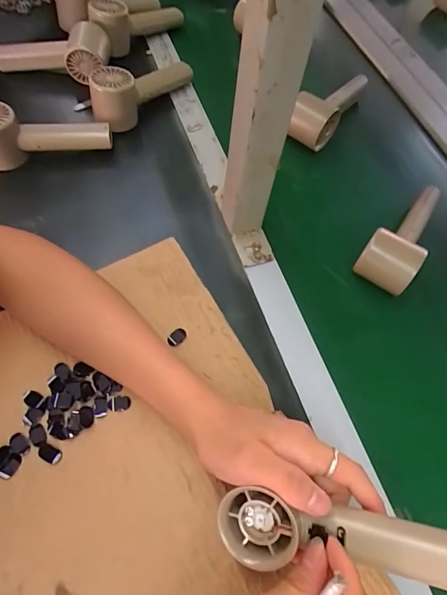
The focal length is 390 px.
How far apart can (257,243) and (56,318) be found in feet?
0.766

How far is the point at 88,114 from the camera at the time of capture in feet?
1.804

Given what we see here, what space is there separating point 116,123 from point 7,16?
311 mm

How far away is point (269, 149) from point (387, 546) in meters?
0.313

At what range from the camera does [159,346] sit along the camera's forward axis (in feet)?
1.120

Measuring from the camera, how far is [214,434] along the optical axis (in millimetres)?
286

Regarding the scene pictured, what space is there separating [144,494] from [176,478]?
30 mm

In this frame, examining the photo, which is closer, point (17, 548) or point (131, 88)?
point (17, 548)

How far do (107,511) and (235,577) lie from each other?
116 mm

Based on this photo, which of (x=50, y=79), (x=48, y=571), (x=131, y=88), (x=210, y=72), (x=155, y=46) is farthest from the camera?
(x=210, y=72)

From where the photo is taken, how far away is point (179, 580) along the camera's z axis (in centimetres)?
30.7

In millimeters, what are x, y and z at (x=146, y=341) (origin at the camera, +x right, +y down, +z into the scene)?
(-67, 38, 342)

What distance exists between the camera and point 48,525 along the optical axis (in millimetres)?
321

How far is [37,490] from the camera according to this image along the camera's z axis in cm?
33.1

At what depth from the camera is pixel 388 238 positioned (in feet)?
1.347

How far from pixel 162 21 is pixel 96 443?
2.106 feet

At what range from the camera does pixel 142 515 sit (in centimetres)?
32.9

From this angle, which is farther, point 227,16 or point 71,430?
point 227,16

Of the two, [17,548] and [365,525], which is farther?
[17,548]

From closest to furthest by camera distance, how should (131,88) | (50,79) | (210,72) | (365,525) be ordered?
1. (365,525)
2. (131,88)
3. (50,79)
4. (210,72)

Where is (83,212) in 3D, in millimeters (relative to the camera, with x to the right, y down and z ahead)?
(-177, -108, 497)

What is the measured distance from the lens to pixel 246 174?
365mm

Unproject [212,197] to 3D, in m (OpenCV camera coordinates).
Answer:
(-0.014, -0.124, 0.486)
